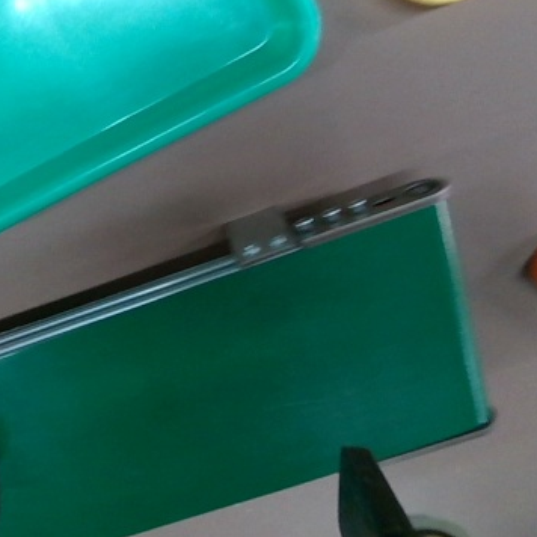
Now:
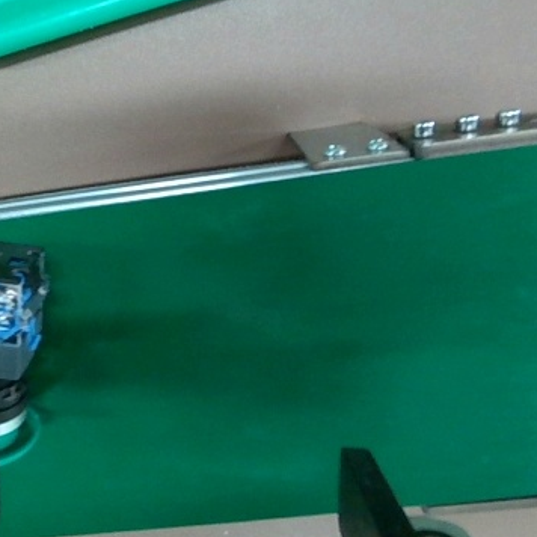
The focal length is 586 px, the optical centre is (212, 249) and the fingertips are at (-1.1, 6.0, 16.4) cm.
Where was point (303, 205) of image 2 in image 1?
[236, 291]
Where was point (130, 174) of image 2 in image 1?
[120, 274]
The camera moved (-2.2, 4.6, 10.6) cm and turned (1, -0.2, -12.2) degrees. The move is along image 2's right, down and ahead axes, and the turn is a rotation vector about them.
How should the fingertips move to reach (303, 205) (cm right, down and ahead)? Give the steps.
Match in image 1: (236, 291)
Lens distortion: small
Corrected for the turn = (236, 291) rotated by (-1, 0.2, 12.2) degrees = (228, 306)
Disparity in y = 306 − 205 = 101 px
Pixels from centre = 306 − 249 = 57 px
Depth = (focal length × move down − pixels from centre × move ahead) / disparity = (586 × 4.6 − 57 × 10.6) / 101 = (2695.6 − 604.2) / 101 = 2091.4 / 101 = 20.7 cm
Right of the camera = (x − centre x) × depth / focal length = (303 − 212) × 20.7 / 586 = 3.2 cm
Down from the camera = (y − centre y) × depth / focal length = (205 − 249) × 20.7 / 586 = -1.6 cm
Offset = (right, down, depth) − fingertips = (3.2, -1.6, 20.7) − (-1.1, 6.0, 16.4) = (4.3, -7.6, 4.3) cm
Between the fingers? no
